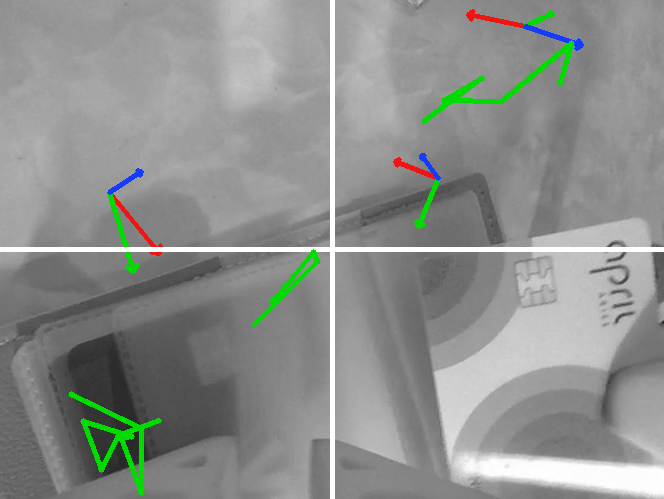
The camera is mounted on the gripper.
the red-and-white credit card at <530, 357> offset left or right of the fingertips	Right: 2.4 inches.
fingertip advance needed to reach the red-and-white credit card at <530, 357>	1.0 inches.
